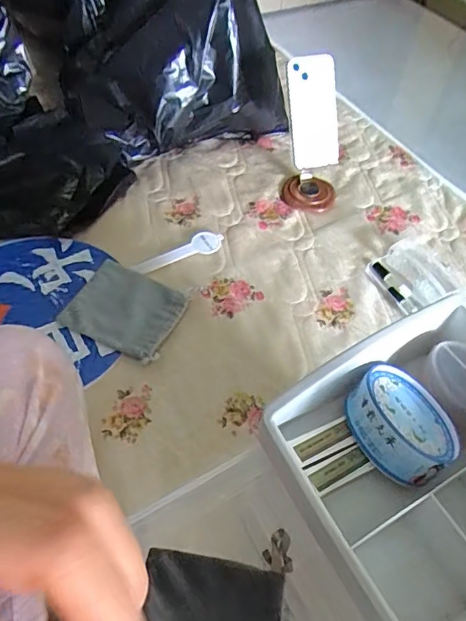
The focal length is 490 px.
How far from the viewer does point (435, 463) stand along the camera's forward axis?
0.292 metres

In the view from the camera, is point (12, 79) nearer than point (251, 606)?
No

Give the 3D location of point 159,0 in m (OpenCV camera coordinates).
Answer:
(-0.114, -0.482, 0.807)

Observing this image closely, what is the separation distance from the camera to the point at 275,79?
850mm

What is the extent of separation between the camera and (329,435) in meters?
0.326

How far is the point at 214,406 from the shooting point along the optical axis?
1.896 feet

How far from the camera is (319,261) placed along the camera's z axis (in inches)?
28.81

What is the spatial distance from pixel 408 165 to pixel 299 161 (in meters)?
0.245

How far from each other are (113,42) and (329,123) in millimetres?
374

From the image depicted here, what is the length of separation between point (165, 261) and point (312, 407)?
0.420m

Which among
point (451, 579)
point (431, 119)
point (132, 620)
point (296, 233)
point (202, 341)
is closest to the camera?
point (132, 620)

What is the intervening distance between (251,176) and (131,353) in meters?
0.403

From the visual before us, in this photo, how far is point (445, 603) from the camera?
0.918 feet

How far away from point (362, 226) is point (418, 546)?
55.6 centimetres

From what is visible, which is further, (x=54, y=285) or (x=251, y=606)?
(x=54, y=285)

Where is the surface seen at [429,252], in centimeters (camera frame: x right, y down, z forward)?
(28.4, -8.3, 70.8)

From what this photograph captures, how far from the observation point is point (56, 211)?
74.0cm

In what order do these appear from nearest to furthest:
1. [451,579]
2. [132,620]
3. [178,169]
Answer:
[132,620]
[451,579]
[178,169]

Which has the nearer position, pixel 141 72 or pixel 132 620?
pixel 132 620

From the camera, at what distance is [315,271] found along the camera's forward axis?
71.7cm

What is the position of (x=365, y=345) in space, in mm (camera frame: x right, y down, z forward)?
(87, 23, 321)

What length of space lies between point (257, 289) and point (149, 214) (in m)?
0.222

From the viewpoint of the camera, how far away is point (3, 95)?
0.785m
